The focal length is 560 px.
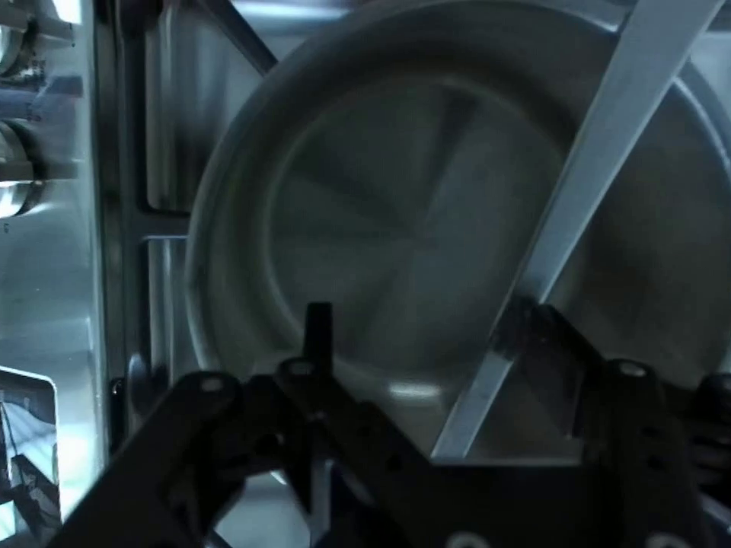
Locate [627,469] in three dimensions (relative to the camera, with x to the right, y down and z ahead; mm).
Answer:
(40, 30, 88)

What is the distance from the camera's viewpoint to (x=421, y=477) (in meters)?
0.08

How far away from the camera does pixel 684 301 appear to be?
19.2 centimetres

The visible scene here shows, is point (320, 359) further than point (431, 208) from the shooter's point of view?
No

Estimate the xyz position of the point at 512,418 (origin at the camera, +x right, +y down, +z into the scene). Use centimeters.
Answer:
(5.6, 5.6, 22.2)

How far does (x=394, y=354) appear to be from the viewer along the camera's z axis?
28.0cm

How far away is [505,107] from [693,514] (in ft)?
0.68

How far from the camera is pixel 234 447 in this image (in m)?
0.11

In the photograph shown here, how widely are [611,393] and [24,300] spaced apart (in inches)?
11.80

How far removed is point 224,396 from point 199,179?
0.24 m

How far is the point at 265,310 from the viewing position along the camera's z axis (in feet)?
0.84

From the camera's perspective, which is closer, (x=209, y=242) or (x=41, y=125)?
(x=209, y=242)

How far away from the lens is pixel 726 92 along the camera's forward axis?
0.34 m

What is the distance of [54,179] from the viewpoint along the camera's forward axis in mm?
278

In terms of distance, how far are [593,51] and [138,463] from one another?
0.566 feet

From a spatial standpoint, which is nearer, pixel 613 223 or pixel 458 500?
pixel 458 500

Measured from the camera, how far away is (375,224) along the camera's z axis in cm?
26.7

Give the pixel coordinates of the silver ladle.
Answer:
(582, 191)
